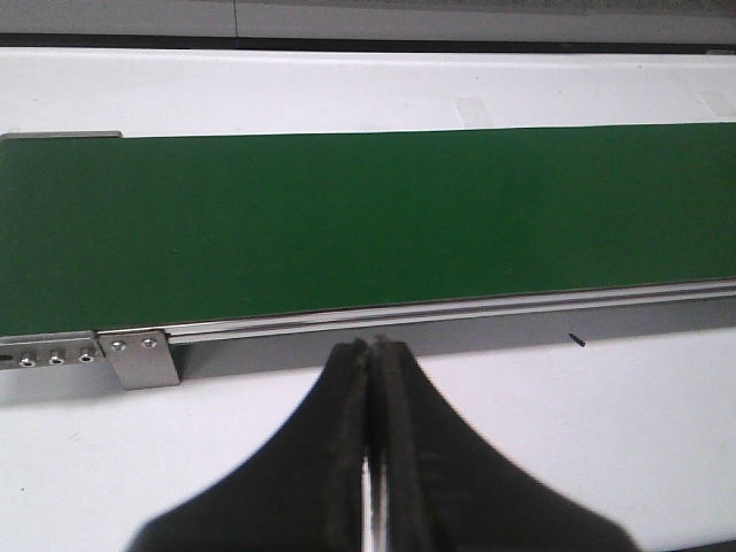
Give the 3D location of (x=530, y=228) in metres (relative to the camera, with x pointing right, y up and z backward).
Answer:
(0.109, 0.015, -0.380)

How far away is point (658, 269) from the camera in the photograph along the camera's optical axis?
1.216 ft

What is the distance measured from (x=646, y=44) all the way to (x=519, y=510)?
2.354 feet

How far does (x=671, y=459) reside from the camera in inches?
14.54

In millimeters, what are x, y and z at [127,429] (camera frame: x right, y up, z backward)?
(-145, -107, -341)

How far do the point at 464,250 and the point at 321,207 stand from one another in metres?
0.097

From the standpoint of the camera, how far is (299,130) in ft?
1.691

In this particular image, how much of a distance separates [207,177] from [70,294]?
0.367ft

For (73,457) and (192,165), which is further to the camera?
(192,165)

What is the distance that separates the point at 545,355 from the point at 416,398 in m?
0.337

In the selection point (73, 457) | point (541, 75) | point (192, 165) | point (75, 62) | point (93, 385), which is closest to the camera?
point (73, 457)

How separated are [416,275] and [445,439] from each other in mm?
266

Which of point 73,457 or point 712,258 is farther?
point 712,258

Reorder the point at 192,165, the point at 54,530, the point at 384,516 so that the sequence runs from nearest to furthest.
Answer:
the point at 384,516
the point at 54,530
the point at 192,165

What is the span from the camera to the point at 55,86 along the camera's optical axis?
1.680 ft

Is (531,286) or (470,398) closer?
(531,286)

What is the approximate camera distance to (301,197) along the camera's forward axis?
374mm

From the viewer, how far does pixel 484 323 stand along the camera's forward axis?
41.4 cm

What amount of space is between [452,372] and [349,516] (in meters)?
0.331

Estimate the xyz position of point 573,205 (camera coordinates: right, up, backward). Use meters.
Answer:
(0.144, 0.032, -0.398)

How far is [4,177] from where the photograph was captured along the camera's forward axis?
0.356 m

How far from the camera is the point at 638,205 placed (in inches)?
15.95

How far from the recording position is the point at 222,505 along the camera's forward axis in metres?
0.064
